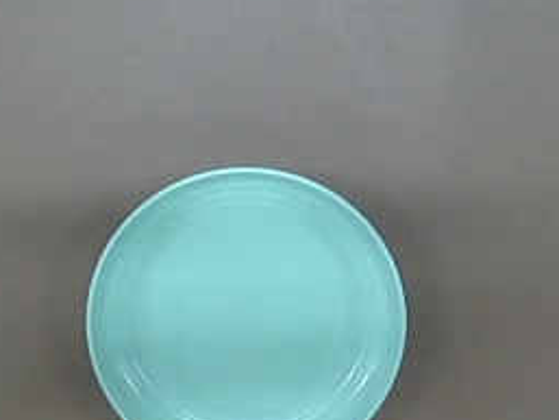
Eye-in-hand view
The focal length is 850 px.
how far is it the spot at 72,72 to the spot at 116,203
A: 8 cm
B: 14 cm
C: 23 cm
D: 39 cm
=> A: 8 cm
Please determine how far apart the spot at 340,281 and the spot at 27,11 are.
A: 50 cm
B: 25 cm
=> B: 25 cm
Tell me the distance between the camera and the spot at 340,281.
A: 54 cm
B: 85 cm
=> A: 54 cm
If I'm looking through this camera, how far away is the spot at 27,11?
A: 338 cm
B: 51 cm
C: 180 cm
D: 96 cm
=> B: 51 cm
